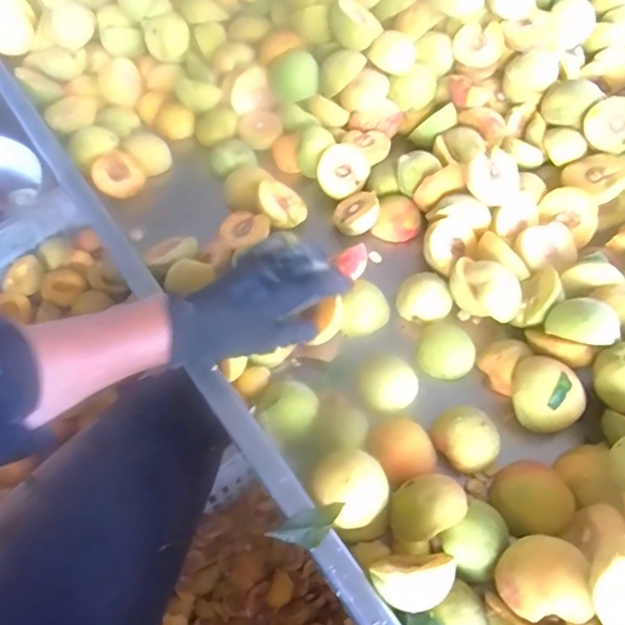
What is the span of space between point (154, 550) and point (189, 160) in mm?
470

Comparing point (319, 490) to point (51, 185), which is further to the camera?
point (51, 185)

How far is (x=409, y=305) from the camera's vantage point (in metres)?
0.53

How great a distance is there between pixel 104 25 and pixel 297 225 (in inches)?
16.51

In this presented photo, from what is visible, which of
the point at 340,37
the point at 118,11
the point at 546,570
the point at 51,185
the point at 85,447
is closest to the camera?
the point at 546,570

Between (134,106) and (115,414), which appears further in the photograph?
(134,106)

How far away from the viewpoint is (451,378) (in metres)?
0.49

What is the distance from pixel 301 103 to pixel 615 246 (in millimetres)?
393

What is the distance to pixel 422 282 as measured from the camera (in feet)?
1.74

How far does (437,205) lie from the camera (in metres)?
0.56

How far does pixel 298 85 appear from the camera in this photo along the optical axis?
0.64 m

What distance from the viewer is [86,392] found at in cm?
37.1

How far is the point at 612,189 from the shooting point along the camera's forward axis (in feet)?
1.86

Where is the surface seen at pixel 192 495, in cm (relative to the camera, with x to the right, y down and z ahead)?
(-11.6, 17.7, 51.0)

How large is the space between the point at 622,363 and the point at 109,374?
403 mm

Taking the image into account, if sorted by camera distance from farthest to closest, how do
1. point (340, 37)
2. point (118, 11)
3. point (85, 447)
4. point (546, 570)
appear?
1. point (118, 11)
2. point (340, 37)
3. point (85, 447)
4. point (546, 570)

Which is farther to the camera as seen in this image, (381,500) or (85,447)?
(85,447)

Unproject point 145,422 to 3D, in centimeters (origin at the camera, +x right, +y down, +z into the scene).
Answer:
(-17.4, 11.4, 55.0)

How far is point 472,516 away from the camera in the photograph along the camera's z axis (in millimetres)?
396

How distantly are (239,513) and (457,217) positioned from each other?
436 millimetres

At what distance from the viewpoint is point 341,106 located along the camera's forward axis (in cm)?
66.1

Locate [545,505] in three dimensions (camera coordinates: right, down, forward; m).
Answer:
(0.184, 0.152, 0.416)

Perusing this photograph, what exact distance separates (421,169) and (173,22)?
0.38 meters
